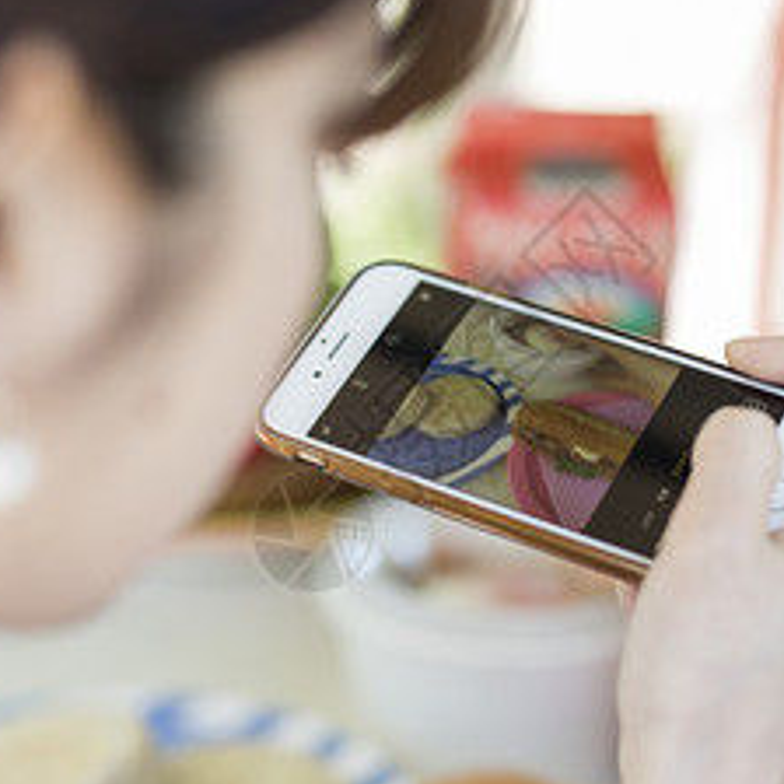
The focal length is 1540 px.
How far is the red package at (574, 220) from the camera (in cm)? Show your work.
Edges: (644, 113), (644, 335)
True size ≈ 13.2 cm
Size in pixels = 335 − 113 = 222 px
Depth = focal length × true size / size in pixels = 1540 × 13.2 / 222 = 91.6 cm
